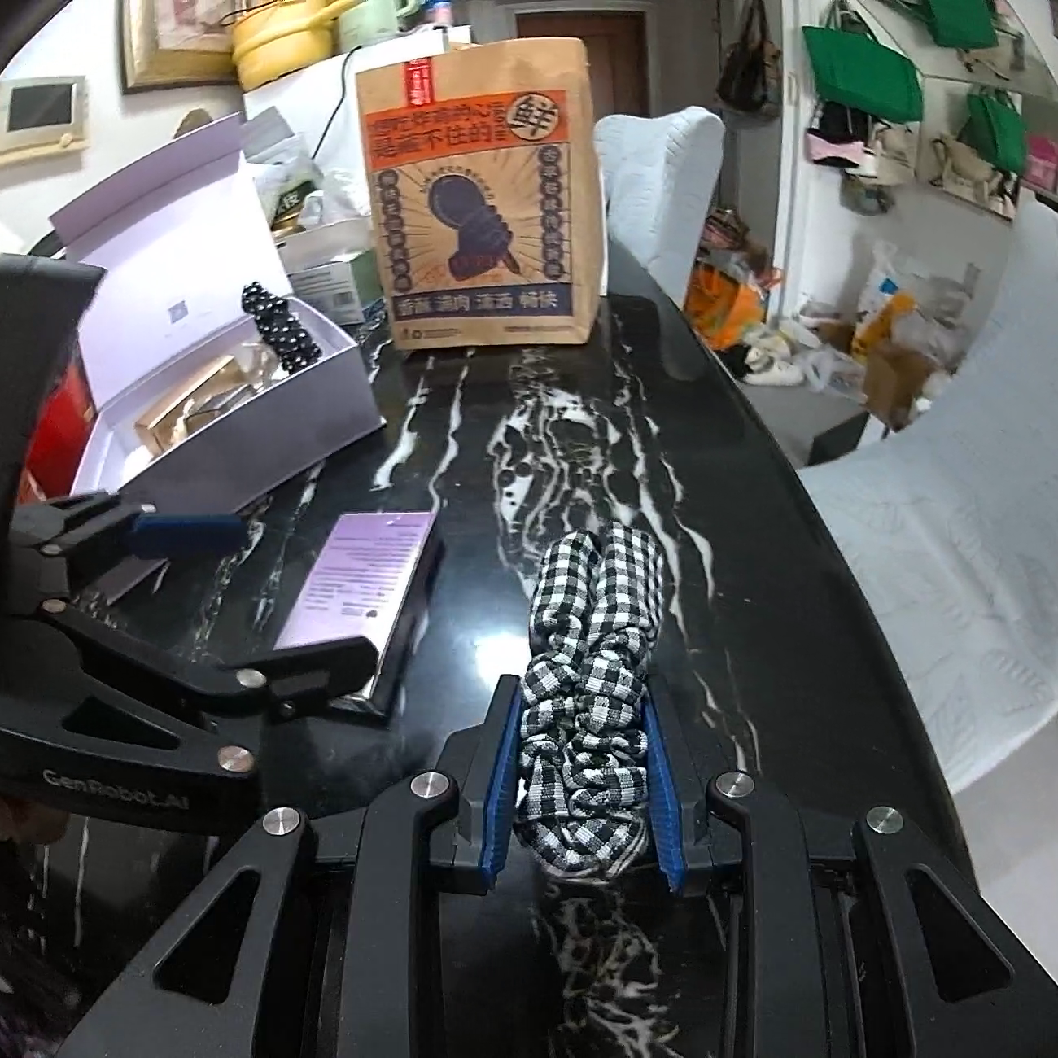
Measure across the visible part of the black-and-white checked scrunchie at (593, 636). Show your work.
True size ≈ 2.6 cm
Edges: (523, 699), (643, 706)
Size in pixels = √((643 − 523)² + (706 − 699)²) = 120 px
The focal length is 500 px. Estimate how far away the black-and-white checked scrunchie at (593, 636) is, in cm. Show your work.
Depth = focal length × true size ÷ size in pixels = 500 × 2.6 ÷ 120 = 10.8 cm
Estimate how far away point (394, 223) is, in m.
0.280
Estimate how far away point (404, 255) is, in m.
0.299
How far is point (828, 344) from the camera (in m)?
1.746
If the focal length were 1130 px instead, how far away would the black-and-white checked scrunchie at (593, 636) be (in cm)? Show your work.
Depth = focal length × true size ÷ size in pixels = 1130 × 2.6 ÷ 120 = 24.5 cm
